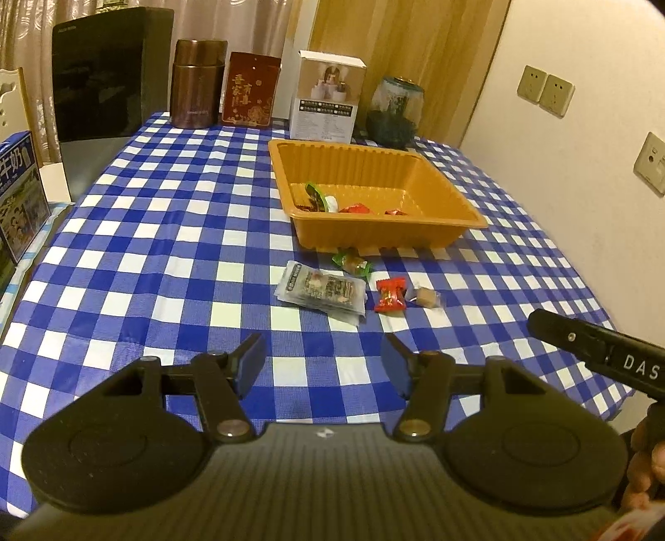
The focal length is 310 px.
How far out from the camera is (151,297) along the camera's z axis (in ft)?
0.86

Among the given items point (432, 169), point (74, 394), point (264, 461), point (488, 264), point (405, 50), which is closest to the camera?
point (264, 461)

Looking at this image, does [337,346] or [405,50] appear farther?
[405,50]

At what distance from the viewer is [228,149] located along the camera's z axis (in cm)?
52.5

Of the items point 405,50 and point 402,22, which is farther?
point 405,50

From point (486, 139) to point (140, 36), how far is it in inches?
38.32

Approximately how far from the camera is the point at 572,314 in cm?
37.7

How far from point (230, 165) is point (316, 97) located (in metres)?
0.24

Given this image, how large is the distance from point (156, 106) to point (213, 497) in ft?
3.20

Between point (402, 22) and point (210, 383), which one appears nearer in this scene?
point (210, 383)

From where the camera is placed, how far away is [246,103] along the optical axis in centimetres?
58.1

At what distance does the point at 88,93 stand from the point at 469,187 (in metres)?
1.03

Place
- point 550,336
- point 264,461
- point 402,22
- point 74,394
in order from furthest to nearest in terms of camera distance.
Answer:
point 402,22
point 74,394
point 550,336
point 264,461

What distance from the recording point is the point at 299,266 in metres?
0.31

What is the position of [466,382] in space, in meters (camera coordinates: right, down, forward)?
(0.045, 0.038, 0.086)

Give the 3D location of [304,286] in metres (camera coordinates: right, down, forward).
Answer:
(-0.019, 0.022, 0.294)

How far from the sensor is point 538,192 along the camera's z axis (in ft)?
1.91

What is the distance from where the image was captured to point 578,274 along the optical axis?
47.6 centimetres

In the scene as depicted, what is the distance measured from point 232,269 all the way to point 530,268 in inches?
18.30

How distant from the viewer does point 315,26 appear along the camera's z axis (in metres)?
0.56

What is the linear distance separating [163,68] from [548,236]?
3.773 feet

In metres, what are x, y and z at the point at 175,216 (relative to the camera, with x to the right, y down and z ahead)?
(-0.187, -0.058, 0.357)

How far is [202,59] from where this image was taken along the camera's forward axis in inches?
19.25
